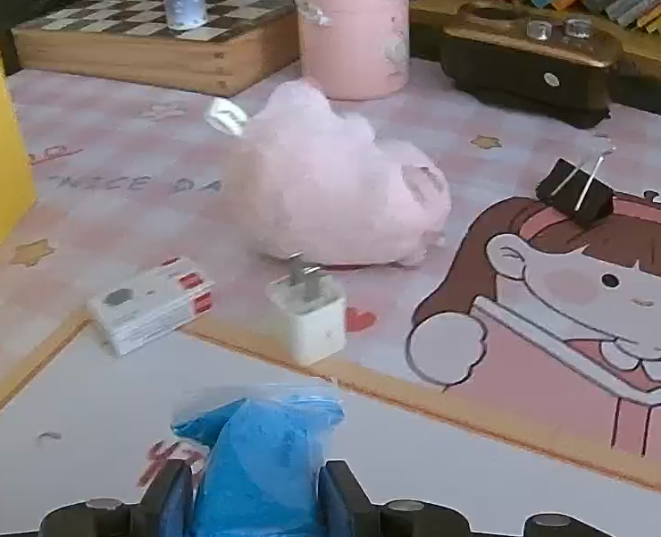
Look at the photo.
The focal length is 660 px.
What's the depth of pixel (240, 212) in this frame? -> 12.3 inches
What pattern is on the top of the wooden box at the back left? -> It has a dark and light checkered pattern, like a chessboard.
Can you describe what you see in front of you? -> I see a table with a pink cartoon-print cover holding a fluffy pink bundle, a white plug adapter, a small white and red box, a binder clip and other items, with a blue bag between the gripper's fingers.
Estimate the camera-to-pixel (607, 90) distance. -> 17.4 inches
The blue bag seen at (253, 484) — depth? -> 5.0 inches
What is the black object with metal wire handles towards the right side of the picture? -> It is a black binder clip.
